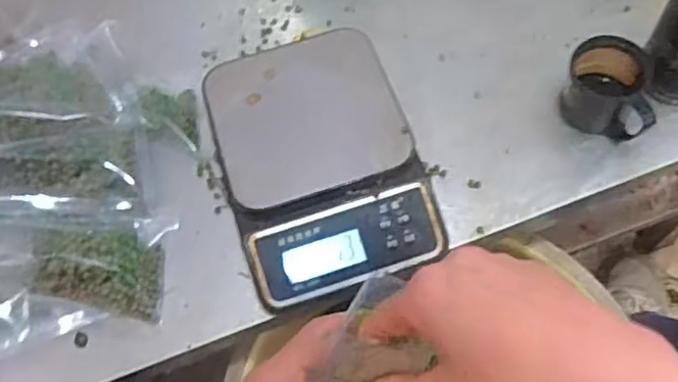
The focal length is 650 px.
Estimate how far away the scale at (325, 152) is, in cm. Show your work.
Endpoints: (279, 46), (356, 284)
True span ≈ 20.3 cm
Span in the image = √((356 − 279)² + (284 − 46)²) = 250 px
Distance = focal length × true span / span in the image = 650 × 20.3 / 250 = 52.8 cm
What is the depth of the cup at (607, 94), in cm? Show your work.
Endpoints: (613, 35), (613, 141)
True span ≈ 8.8 cm
Span in the image = 141 − 35 = 106 px
Distance = focal length × true span / span in the image = 650 × 8.8 / 106 = 54.0 cm
